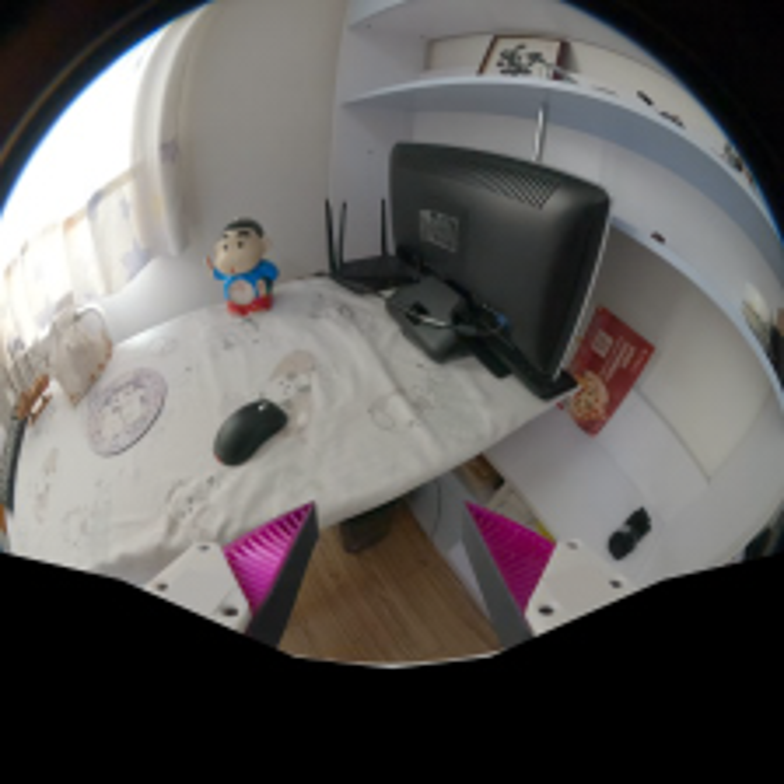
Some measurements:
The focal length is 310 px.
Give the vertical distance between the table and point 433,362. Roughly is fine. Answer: 0 millimetres
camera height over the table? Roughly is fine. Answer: 373 millimetres
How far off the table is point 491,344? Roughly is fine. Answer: 35 millimetres
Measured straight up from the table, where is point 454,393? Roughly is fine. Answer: 0 millimetres
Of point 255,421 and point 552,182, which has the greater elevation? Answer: Point 552,182
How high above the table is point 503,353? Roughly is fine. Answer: 35 millimetres
